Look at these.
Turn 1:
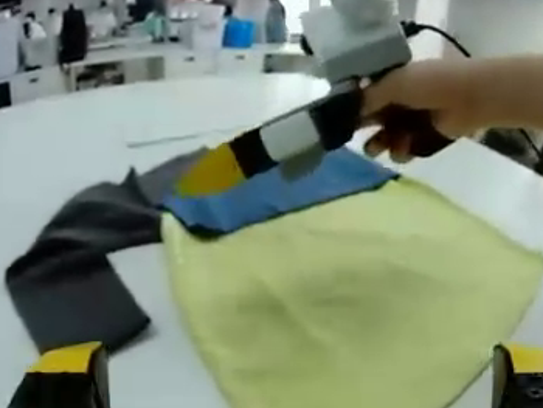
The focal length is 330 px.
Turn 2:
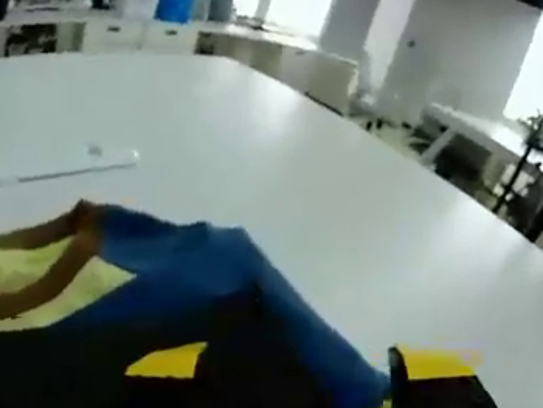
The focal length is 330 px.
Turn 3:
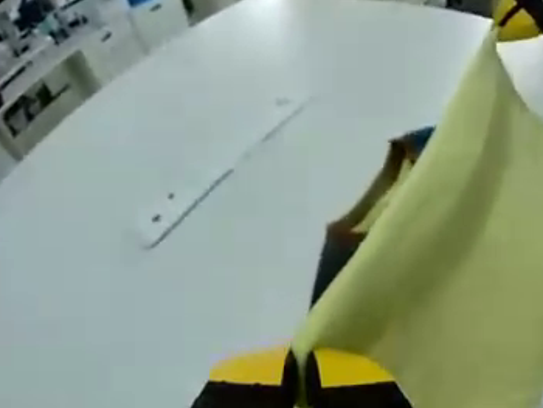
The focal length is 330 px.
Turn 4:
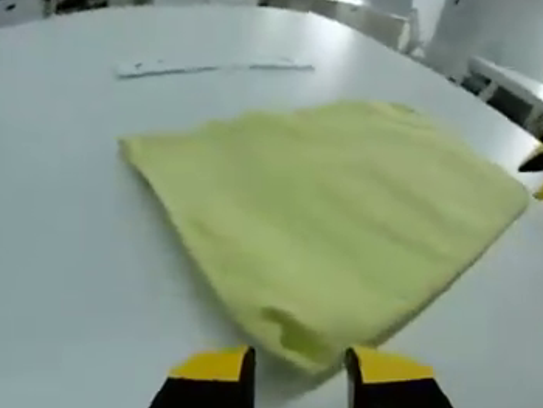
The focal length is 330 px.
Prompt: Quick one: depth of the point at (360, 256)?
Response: Approximately 19.4 centimetres.

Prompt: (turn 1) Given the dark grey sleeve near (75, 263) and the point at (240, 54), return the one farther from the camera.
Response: The point at (240, 54).

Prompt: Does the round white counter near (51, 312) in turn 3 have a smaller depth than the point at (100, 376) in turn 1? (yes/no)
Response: No.

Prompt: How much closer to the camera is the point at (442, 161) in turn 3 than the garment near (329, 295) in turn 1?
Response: 7.3 centimetres.

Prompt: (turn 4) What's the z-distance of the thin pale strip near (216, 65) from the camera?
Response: Approximately 40.9 centimetres.

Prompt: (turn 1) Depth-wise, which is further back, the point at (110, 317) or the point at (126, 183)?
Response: The point at (126, 183).

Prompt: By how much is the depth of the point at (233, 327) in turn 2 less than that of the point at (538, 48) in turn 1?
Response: 285.4 centimetres.

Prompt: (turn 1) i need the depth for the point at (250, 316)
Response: Approximately 22.5 centimetres.

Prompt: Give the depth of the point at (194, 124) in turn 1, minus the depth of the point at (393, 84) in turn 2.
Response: -381.5 centimetres.

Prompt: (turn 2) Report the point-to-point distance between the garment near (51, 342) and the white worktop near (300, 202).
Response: Approximately 23.3 centimetres.

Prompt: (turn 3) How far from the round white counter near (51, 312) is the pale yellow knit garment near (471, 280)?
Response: Approximately 43.1 centimetres.

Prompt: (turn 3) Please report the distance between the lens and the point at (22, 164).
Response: Approximately 62.9 centimetres.

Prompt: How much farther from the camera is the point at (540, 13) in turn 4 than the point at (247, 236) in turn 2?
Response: 250.5 centimetres.

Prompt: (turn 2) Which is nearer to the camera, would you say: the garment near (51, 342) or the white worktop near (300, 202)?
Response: The garment.

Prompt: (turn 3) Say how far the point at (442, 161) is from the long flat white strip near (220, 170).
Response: Approximately 26.4 centimetres.

